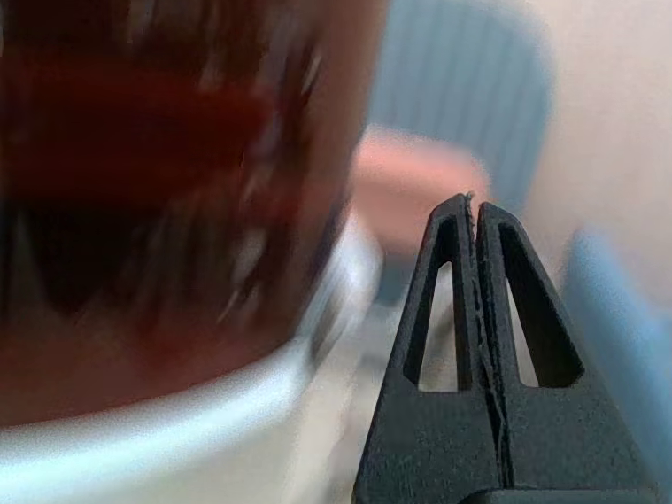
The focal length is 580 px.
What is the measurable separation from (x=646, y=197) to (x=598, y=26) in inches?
13.40

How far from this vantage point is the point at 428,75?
1024mm

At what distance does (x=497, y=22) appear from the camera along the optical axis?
0.97 metres

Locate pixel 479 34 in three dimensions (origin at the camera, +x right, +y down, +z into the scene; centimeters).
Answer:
(25.2, -38.2, 98.2)

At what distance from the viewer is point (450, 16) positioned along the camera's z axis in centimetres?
98.0

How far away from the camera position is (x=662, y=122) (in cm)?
98.8

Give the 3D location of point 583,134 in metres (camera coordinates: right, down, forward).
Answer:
(0.466, -0.222, 1.029)

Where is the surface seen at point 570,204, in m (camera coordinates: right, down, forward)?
(0.463, -0.094, 1.086)

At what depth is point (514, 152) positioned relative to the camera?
1057 mm

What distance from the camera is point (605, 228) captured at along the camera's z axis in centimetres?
108.8

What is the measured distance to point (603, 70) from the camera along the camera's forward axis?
0.98m

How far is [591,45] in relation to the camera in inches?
38.03

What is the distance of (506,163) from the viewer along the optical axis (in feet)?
3.50
